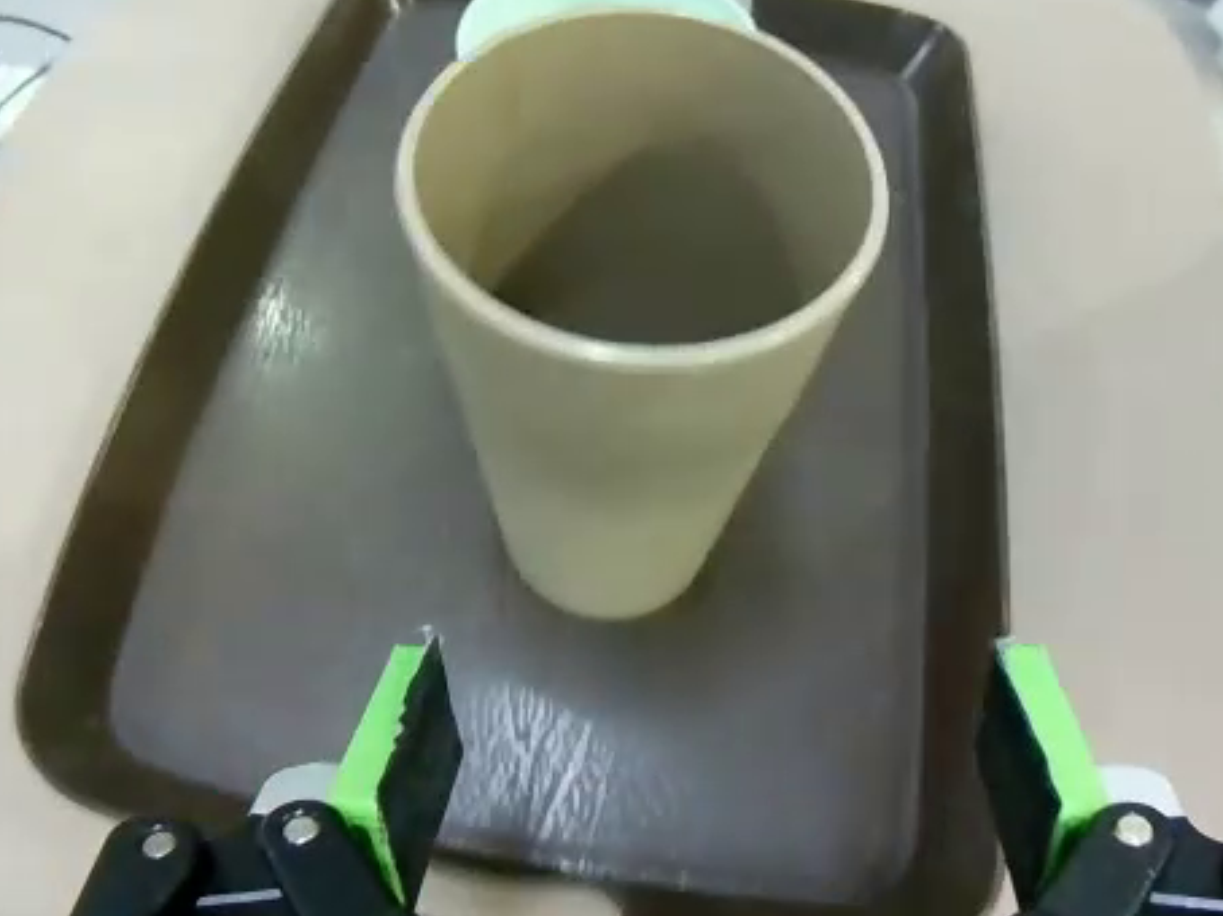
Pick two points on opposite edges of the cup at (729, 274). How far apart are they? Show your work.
Physical size ~ 8.2 cm
Endpoints: (449, 365), (884, 224)
Size in the image = sqrt((884 - 449)**2 + (365 - 224)**2) = 457 px
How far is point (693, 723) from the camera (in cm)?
27.1
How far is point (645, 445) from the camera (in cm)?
17.2
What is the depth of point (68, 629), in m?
0.24
